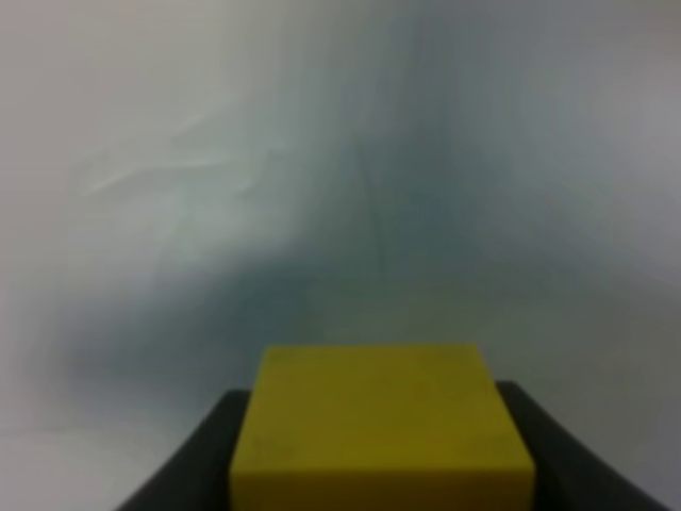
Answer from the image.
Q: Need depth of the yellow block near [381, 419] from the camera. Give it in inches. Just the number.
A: 3.8
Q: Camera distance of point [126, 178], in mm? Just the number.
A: 138
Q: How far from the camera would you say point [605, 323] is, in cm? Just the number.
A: 14.3
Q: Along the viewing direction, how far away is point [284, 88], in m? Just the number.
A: 0.136
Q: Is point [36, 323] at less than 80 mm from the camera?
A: No.
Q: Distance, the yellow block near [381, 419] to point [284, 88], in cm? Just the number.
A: 7.4
